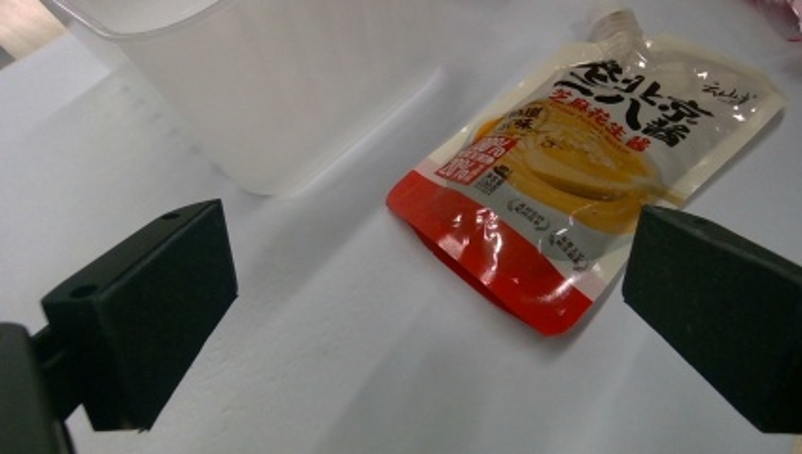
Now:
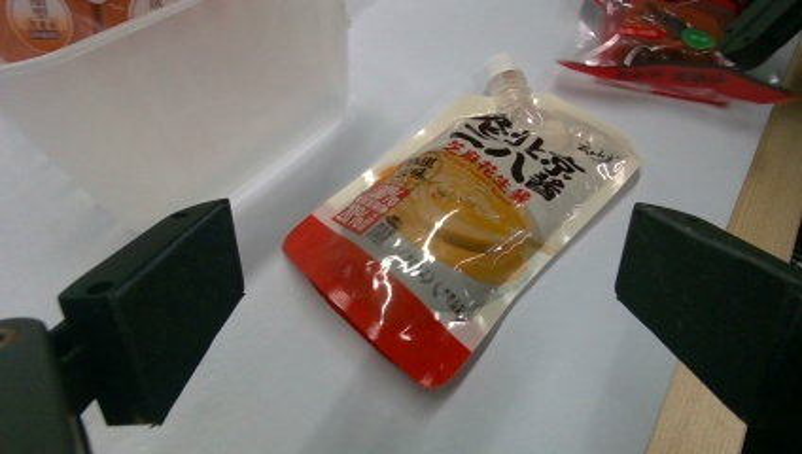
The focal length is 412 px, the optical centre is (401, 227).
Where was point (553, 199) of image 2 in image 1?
[677, 145]
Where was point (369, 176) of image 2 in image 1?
[470, 131]
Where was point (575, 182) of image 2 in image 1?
[702, 127]
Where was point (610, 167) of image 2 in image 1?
[744, 108]
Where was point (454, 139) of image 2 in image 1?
[560, 87]
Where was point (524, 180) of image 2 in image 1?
[641, 127]
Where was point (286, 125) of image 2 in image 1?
[385, 83]
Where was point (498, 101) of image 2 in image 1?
[605, 46]
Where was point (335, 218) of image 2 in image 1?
[438, 172]
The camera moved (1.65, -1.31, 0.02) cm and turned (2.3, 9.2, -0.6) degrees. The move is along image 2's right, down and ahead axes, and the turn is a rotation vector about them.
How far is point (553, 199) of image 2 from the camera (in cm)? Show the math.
Match in image 1: (677, 145)
Lens distortion: small
Without the rotation = (677, 145) rotated by (-2.3, -9.2, 0.6) degrees = (589, 171)
Parallax in x = 589 − 553 = 36 px
Pixels from centre = 589 − 401 = 188 px
Depth = (focal length × move right − pixels from centre × move ahead) ÷ parallax = (412 × 1.65 − 188 × 0.02) ÷ 36 = (679.8 − 3.76) ÷ 36 = 676.04 ÷ 36 = 18.8 cm
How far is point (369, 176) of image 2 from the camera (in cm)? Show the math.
Match in image 1: (470, 131)
Lens distortion: small
Without the rotation = (470, 131) rotated by (-2.3, -9.2, 0.6) degrees = (404, 150)
Parallax in x = 404 − 369 = 35 px
Pixels from centre = 404 − 401 = 3 px
Depth = (focal length × move right − pixels from centre × move ahead) ÷ parallax = (412 × 1.65 − 3 × 0.02) ÷ 35 = (679.8 − 0.06) ÷ 35 = 679.74 ÷ 35 = 19.4 cm
